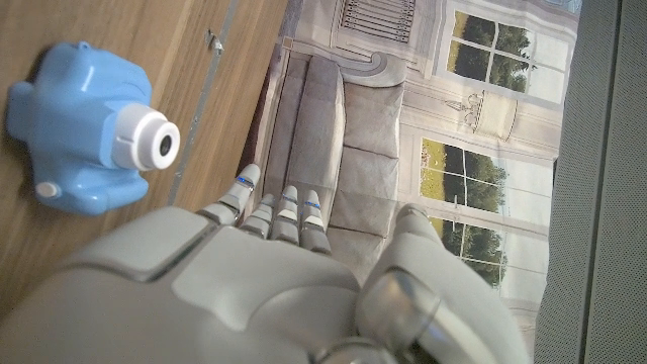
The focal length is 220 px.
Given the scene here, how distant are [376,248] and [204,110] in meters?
0.447

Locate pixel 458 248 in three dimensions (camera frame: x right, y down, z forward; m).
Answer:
(0.324, 0.132, 0.550)

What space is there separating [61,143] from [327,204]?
0.447 meters

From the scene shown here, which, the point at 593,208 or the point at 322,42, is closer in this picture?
the point at 322,42

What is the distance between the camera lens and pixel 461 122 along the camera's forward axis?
61.8 centimetres

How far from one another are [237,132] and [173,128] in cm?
31.9

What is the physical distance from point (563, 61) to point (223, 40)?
861 mm

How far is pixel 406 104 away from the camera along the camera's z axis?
594mm

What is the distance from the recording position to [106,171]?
0.405ft

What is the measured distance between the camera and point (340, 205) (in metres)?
0.533

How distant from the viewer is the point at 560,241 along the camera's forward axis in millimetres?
1038

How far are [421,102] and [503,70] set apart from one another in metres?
0.246

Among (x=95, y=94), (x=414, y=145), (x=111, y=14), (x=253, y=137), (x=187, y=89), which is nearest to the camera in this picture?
(x=95, y=94)

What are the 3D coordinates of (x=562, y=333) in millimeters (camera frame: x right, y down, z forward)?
(1025, 574, 974)

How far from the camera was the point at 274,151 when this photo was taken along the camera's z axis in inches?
20.62

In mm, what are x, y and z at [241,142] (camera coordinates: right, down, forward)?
(-183, -95, 484)

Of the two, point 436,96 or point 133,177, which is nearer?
point 133,177

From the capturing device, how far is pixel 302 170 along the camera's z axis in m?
0.522

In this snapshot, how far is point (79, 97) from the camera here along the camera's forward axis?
0.325 ft

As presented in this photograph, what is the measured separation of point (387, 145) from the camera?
56.0 cm

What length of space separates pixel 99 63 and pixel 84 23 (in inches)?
1.16

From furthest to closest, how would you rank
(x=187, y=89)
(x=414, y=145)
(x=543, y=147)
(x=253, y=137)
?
(x=543, y=147)
(x=414, y=145)
(x=253, y=137)
(x=187, y=89)
